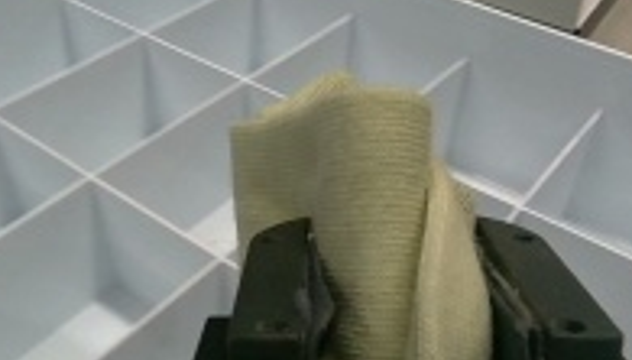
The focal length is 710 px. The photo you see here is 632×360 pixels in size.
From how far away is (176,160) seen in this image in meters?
0.28

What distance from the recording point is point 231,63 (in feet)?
1.24

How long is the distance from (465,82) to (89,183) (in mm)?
166

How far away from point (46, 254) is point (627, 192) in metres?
0.22

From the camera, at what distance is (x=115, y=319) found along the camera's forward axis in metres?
0.27

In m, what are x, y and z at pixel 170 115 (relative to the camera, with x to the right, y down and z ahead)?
(-0.068, -0.030, 0.335)

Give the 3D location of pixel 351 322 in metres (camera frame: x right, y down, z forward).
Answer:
(0.004, 0.018, 0.086)

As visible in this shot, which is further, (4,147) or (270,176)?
(4,147)

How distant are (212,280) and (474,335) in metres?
0.14

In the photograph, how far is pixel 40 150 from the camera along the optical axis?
0.26m

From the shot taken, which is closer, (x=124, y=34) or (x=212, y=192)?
(x=212, y=192)

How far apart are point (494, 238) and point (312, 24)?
273mm

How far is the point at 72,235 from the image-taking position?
246mm

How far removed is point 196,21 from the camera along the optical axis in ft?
1.14

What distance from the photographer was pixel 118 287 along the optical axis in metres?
0.27

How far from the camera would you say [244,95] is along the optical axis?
0.29m

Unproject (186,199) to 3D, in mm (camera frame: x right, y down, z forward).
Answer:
(-53, 8, 292)

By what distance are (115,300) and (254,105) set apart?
96 millimetres

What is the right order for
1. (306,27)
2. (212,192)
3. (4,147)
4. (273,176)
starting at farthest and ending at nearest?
(306,27) → (212,192) → (4,147) → (273,176)

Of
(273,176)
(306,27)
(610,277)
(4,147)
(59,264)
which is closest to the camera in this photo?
(273,176)

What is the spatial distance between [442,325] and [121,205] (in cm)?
17.6

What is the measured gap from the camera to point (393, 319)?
8.5 centimetres

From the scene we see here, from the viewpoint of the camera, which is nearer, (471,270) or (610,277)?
(471,270)
